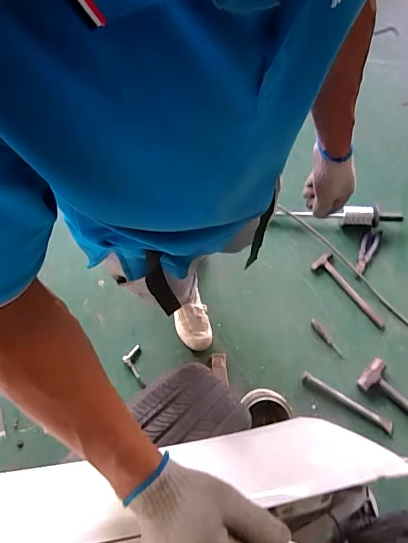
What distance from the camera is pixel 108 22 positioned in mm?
170

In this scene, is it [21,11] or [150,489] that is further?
[150,489]

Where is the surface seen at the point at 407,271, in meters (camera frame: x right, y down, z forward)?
(0.733, 0.001, 1.507)

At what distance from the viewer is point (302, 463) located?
59.4 cm

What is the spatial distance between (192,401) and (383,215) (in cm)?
103.0

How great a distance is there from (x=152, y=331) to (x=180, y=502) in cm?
106.3

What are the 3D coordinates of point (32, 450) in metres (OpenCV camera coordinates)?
(-0.542, 0.565, 1.318)

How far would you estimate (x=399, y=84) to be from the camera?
1.675m

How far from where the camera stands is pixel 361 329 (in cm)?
142.4

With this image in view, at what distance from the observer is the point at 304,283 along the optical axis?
1473mm

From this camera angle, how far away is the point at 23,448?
132.1cm

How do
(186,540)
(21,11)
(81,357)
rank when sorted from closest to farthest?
(21,11) → (186,540) → (81,357)

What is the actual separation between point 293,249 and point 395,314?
0.416 meters

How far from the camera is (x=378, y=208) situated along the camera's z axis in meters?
1.487

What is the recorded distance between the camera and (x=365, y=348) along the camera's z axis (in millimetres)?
1395

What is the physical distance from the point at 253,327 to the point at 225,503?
109.2cm

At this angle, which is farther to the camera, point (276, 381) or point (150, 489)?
point (276, 381)

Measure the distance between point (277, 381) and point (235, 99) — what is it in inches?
48.20

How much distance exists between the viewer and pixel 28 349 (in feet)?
1.150

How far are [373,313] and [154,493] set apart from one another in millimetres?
1251

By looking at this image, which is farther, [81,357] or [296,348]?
[296,348]

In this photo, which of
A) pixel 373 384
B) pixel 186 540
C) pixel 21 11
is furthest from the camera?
pixel 373 384

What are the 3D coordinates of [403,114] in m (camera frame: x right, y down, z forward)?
(0.769, -0.606, 1.607)
